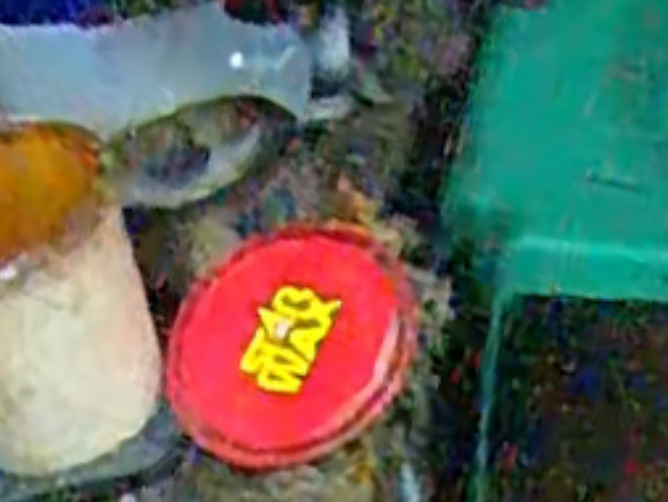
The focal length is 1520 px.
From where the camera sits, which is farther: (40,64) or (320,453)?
(40,64)

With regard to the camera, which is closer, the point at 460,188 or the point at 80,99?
the point at 80,99

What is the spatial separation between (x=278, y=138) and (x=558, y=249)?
1.077 ft

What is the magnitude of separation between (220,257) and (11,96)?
9.24 inches

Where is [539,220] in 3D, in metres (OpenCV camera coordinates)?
(0.125, -0.018, 0.919)

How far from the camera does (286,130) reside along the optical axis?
0.669 m

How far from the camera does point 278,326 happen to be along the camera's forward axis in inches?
22.71

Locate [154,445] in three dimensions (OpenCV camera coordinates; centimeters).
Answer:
(-6.6, 7.2, 57.1)

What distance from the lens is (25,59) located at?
784 millimetres

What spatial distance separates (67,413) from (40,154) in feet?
0.310

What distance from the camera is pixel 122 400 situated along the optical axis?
0.564m

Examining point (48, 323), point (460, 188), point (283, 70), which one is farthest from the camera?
point (460, 188)

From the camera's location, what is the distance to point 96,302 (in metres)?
0.541

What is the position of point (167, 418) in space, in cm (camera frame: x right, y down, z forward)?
(-6.1, 6.2, 57.3)

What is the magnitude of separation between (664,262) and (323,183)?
372mm

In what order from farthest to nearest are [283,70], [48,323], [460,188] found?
[460,188] > [283,70] > [48,323]

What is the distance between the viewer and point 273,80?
0.757 meters

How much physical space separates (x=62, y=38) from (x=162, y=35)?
5.2 cm

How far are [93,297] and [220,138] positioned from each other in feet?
0.506

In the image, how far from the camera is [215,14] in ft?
2.418

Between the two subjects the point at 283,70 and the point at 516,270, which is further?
the point at 516,270

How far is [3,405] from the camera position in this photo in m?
0.548

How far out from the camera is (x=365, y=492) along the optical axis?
1.790 feet
